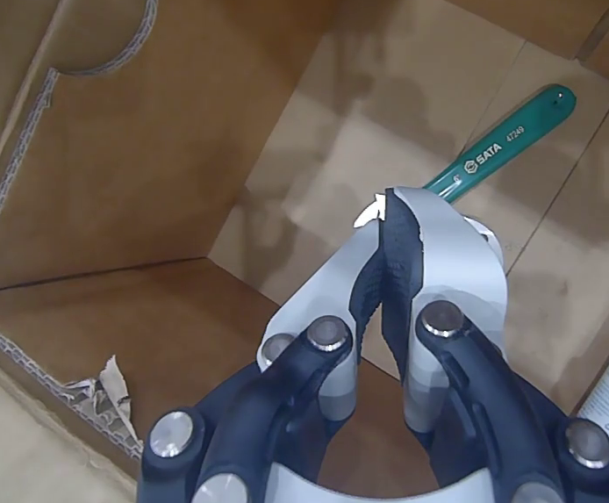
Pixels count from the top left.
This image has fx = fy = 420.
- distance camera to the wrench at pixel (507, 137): 9 inches
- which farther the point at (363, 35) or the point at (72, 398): the point at (363, 35)
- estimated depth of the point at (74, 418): 6 inches
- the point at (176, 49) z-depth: 7 inches
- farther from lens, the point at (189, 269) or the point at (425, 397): the point at (189, 269)
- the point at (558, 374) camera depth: 9 inches
